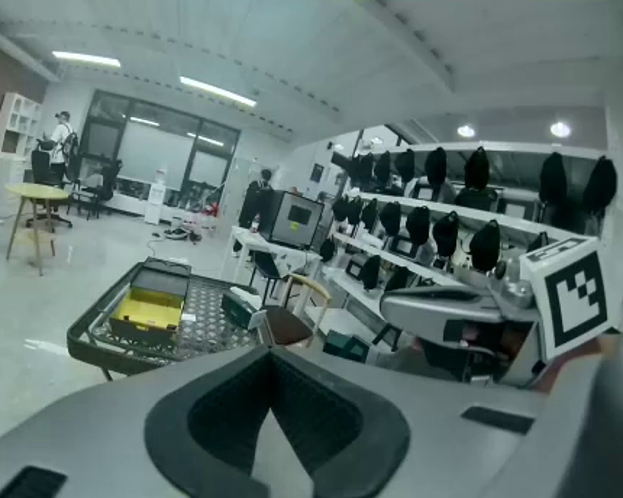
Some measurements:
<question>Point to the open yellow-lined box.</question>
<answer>(151, 304)</answer>
